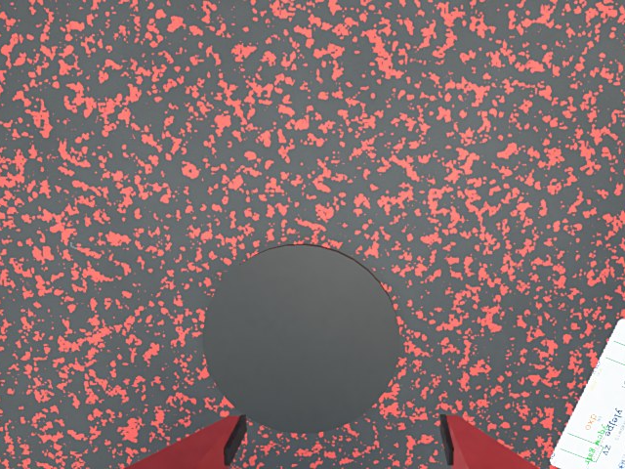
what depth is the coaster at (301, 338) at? 26.1cm
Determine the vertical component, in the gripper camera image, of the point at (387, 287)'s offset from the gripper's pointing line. up: 0.6cm
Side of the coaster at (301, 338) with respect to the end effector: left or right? left
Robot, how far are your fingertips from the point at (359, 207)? 12.9cm
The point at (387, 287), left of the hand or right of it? right
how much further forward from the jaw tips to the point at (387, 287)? 12.1cm
